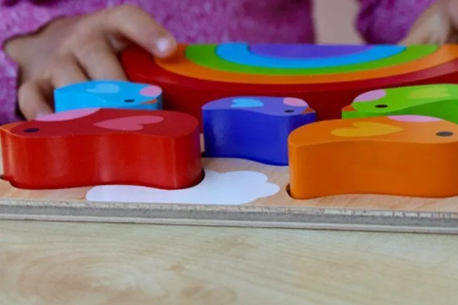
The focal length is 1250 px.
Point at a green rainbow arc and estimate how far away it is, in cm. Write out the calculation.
Location: (222, 65)
Opposite edges: (188, 59), (436, 50)
Span in pixels = √((436 − 188)² + (59 − 50)²) = 248 px
Actual span ≈ 11.7 cm
Depth = focal length × actual span / span in pixels = 1250 × 11.7 / 248 = 59.0 cm
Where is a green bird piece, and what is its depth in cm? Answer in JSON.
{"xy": [429, 105], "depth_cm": 51.4}
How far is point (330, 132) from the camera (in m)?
0.478
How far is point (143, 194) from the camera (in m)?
0.484
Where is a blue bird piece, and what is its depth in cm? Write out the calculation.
Location: (253, 127)
Opposite edges: (203, 133), (314, 119)
Span in pixels = √((314 − 203)² + (133 − 119)²) = 112 px
Actual span ≈ 4.6 cm
Depth = focal length × actual span / span in pixels = 1250 × 4.6 / 112 = 51.3 cm
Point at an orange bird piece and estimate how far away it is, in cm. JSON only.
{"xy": [386, 157], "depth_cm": 46.8}
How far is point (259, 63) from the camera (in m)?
0.592
